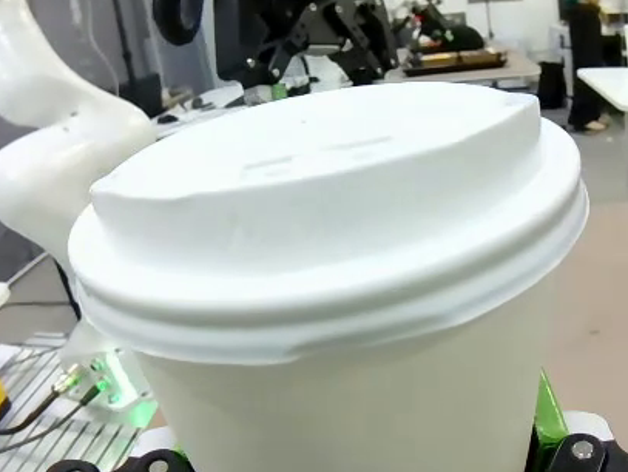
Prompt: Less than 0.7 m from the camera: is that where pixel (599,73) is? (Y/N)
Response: N

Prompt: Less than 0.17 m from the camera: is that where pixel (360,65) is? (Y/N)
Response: N

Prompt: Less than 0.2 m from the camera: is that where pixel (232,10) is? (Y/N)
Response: N

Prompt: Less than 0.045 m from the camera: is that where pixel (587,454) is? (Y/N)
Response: N

